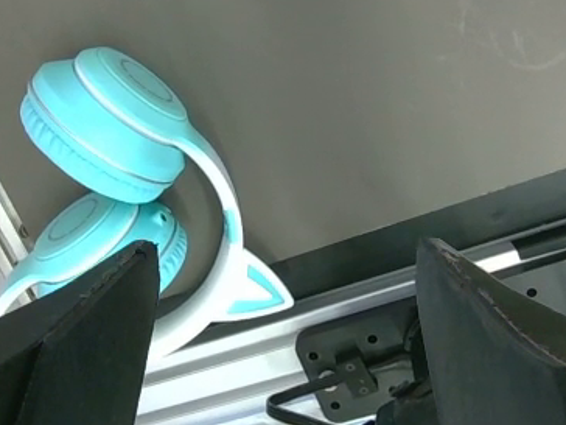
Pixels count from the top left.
how far the point at column 381, row 119 from the point at column 192, row 265
Report lengths in metres.
0.149

Guess how far the point at column 381, row 119 is from the lens. Report lengths in metres.
0.347

Which of these is closer to the viewer: the point at column 192, row 265 or the point at column 41, row 277?
point at column 41, row 277

Tell me how far into the scene the point at column 507, row 369 sits, measured from the camera. Report lengths in metres.
0.089

From the camera, how far is the point at column 559, row 251 in metres?
0.365

